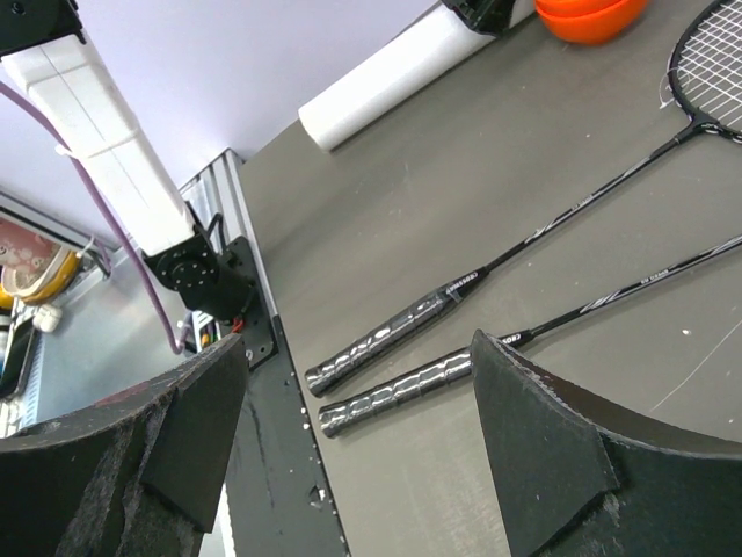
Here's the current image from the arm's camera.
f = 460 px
left/right shift for the racket seen at column 434, row 376: 0.06 meters to the right
tool tip to the racket seen at column 434, row 376 along axis: 0.11 meters
